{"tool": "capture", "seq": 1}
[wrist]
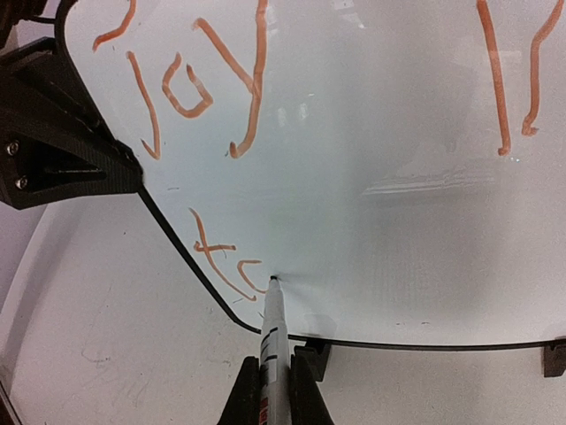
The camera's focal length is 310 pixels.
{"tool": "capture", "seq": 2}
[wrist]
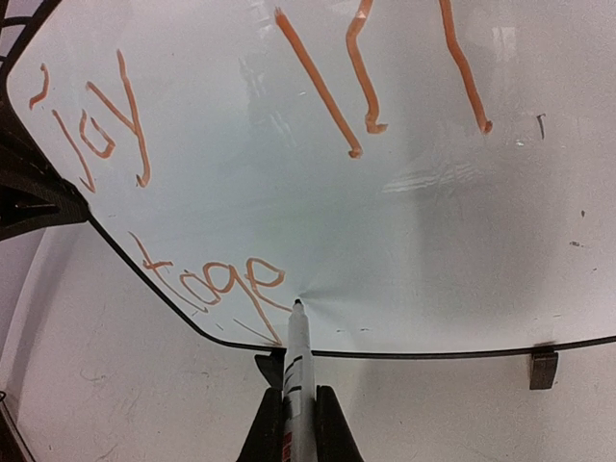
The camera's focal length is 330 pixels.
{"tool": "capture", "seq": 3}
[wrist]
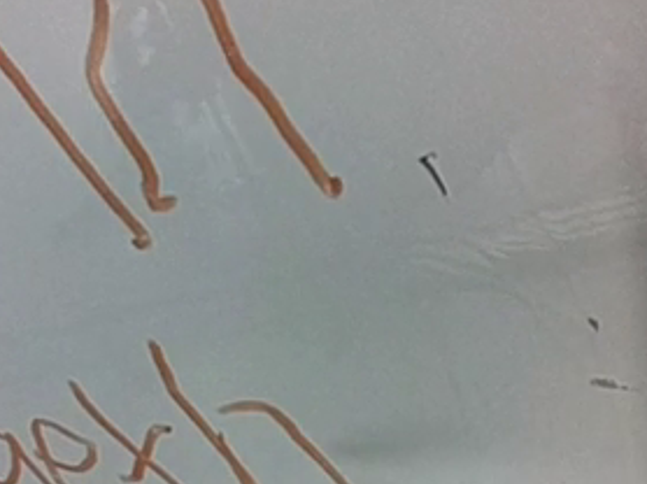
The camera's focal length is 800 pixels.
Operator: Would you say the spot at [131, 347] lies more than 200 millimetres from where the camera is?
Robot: no
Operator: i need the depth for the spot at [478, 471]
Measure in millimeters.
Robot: approx. 141 millimetres
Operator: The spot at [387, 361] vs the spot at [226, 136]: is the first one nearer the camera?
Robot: no
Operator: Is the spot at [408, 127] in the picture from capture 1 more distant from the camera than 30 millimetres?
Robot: yes
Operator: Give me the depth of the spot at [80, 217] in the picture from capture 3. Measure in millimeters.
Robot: approx. 123 millimetres
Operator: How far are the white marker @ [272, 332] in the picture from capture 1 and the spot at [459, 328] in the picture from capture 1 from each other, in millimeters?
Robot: approx. 100 millimetres
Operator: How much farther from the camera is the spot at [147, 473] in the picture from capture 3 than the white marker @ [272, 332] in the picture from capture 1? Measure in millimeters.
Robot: 63 millimetres
